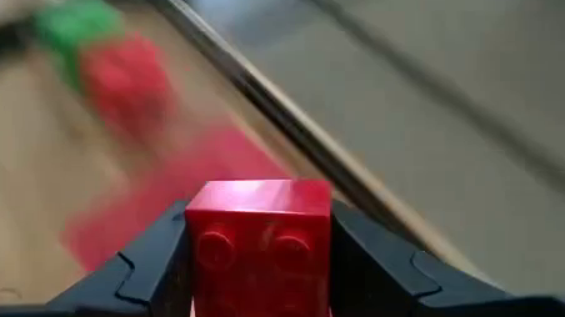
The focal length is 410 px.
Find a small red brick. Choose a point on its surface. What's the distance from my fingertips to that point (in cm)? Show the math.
Where the fingertips would meet: pixel (262, 225), depth ~ 10.9 cm
Small red brick: pixel (260, 252), depth ~ 8.8 cm
Ahead = object depth - fingertip depth = 8.8 - 10.9 = -2.1 cm
Right of the fingertips ~ -0.2 cm
Down from the fingertips ~ 0.2 cm
Total distance = sqrt(ahead**2 + right**2 + down**2) = sqrt((-2.1)**2 + (-0.2)**2 + 0.2**2) = 2.1 cm
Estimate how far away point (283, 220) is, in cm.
8.6
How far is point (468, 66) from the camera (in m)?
1.70
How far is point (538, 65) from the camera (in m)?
1.69
